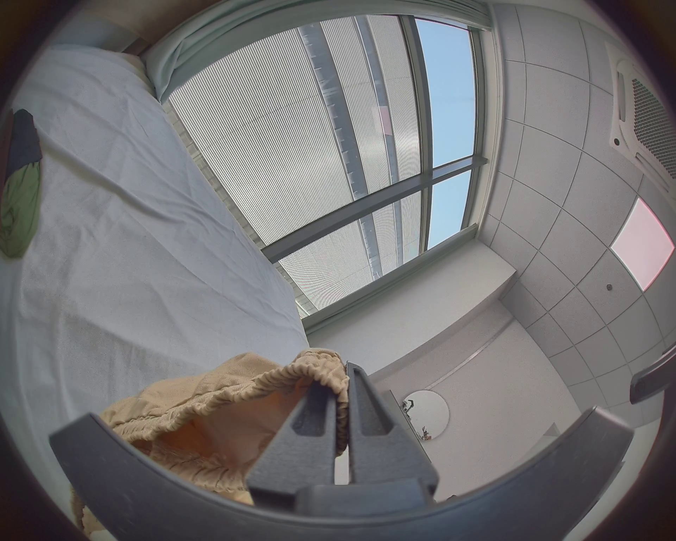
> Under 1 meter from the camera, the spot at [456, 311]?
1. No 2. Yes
1
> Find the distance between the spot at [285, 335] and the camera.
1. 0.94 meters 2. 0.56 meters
1
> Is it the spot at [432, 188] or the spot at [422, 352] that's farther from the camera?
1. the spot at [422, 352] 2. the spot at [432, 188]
1
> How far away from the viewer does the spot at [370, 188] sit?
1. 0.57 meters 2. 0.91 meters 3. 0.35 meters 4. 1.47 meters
4
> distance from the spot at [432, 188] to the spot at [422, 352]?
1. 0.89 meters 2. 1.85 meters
2
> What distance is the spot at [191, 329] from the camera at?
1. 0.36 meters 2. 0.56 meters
1
